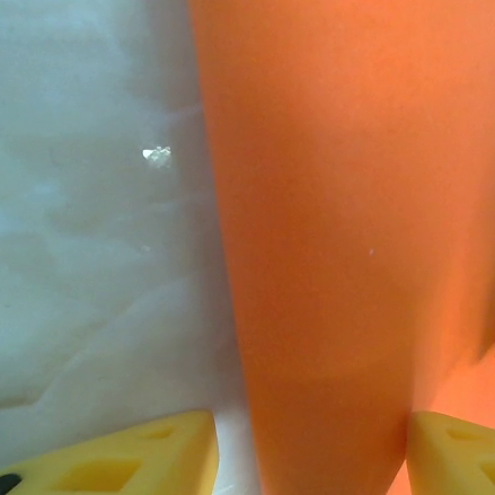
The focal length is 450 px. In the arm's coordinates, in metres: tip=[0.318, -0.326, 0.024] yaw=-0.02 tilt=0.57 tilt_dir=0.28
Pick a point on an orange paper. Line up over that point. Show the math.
Orange paper: at (365, 220)
Where the gripper would land: (301, 420)
Offset right in the picture ≈ 0.015 m
Offset up in the picture ≈ 0.043 m
Picture right, in the arm's axes = (cos(yaw), sin(yaw)) = (cos(-0.02), sin(-0.02)) = (1.000, -0.020)
Picture up, in the arm's axes = (-sin(yaw), cos(yaw)) = (0.020, 1.000)
Move = offset right · picture right + offset up · picture up = 0.015 · (1.000, -0.020) + 0.043 · (0.020, 1.000) = (0.016, 0.043) m
New position = tip + move = (0.318, -0.326) + (0.016, 0.043) = (0.334, -0.283) m
Length of the move = √(0.016² + 0.043²) = 0.046 m
Lined up before moving (within 0.02 m)? 0.046 ≥ 0.02, so no
